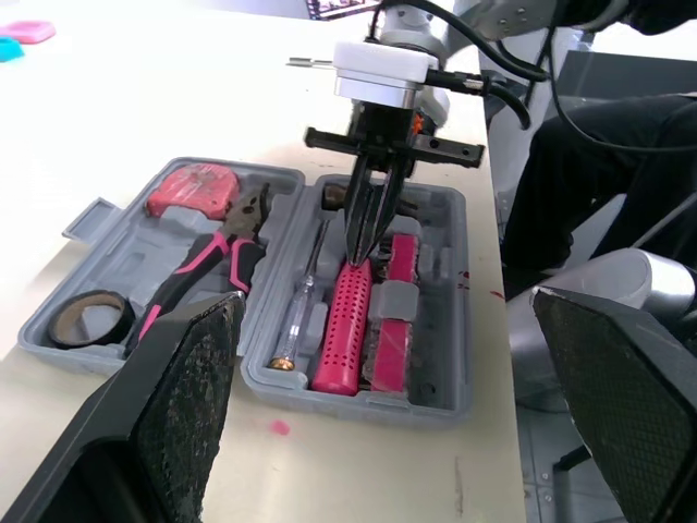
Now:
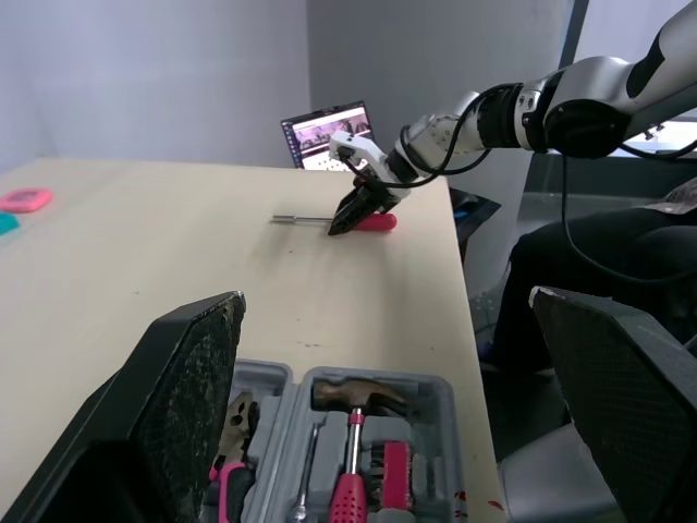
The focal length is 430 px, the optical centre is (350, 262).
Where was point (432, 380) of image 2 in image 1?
[446, 191]
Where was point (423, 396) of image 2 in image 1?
[435, 206]
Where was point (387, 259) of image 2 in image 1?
hidden
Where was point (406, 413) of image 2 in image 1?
[417, 217]
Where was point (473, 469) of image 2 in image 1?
[478, 265]
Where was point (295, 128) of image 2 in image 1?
out of view
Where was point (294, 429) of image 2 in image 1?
[305, 219]
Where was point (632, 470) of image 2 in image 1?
on the gripper
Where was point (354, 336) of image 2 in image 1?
hidden
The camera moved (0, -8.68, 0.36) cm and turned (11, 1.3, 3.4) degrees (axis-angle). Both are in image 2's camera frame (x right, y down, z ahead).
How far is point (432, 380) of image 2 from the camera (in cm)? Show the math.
Match in image 1: (446, 191)
Lens distortion: small
Without the rotation = (446, 191) rotated by (-11, -1.3, -3.4) degrees = (433, 269)
Parallax in y = 269 − 380 = -111 px
Pixels from centre = 269 − 262 = 7 px
Depth = (focal length × move down − pixels from centre × move ahead) ÷ parallax = (430 × (-8.68) − 7 × 0.36) ÷ (-111) = (-3732.4 − 2.52) ÷ (-111) = -3734.92 ÷ (-111) = 33.6 cm
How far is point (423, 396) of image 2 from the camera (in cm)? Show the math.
Match in image 1: (435, 206)
Lens distortion: small
Without the rotation = (435, 206) rotated by (-11, -1.3, -3.4) degrees = (423, 284)
Parallax in y = 284 − 396 = -112 px
Pixels from centre = 284 − 262 = 22 px
Depth = (focal length × move down − pixels from centre × move ahead) ÷ parallax = (430 × (-8.68) − 22 × 0.36) ÷ (-112) = (-3732.4 − 7.92) ÷ (-112) = -3740.32 ÷ (-112) = 33.4 cm
